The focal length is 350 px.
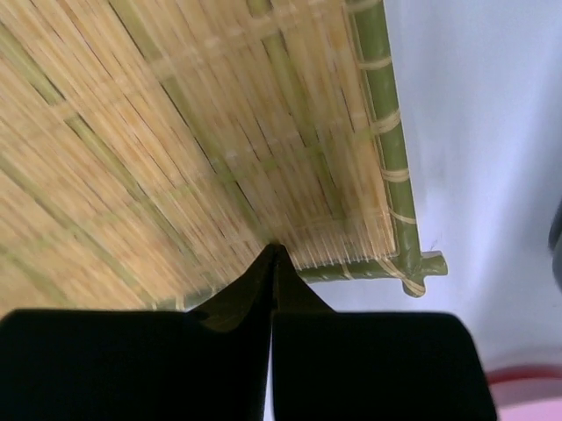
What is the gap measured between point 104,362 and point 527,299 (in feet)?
0.811

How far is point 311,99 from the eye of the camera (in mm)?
121

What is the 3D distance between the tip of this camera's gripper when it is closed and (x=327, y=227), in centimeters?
2.5

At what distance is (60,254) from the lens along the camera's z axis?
0.506ft

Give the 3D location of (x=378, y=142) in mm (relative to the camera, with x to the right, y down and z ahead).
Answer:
(34, -25, 131)

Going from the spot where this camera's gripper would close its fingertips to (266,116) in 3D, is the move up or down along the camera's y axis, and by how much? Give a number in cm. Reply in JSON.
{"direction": "up", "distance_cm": 5.2}

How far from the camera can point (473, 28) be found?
122 millimetres

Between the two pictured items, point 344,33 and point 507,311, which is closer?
point 344,33

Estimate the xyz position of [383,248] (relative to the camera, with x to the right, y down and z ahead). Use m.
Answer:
(0.044, 0.019, 0.159)

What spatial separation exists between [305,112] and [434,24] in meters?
0.055

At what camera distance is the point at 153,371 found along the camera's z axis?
30mm

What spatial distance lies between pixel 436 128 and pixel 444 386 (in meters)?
0.132

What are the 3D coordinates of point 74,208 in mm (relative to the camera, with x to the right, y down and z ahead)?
(-89, 0, 141)

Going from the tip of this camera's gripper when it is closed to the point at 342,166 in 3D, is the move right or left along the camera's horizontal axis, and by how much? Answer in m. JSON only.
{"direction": "right", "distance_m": 0.027}

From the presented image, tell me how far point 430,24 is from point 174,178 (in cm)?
11.0

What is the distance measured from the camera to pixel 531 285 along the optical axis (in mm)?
204

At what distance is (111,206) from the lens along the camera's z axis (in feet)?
0.466

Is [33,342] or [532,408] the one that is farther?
[532,408]

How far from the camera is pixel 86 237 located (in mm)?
150

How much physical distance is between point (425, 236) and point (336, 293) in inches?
2.17

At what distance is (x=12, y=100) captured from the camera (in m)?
0.116

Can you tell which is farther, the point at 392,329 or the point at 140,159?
the point at 140,159

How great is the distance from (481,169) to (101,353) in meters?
0.165

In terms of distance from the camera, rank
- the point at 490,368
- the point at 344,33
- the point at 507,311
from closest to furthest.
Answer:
the point at 344,33 → the point at 507,311 → the point at 490,368

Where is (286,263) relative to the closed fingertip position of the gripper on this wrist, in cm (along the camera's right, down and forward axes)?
(0.5, 0.0, -3.1)

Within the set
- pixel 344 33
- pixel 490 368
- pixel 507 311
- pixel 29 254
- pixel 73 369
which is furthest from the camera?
pixel 490 368

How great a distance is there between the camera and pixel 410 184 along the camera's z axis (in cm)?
14.3
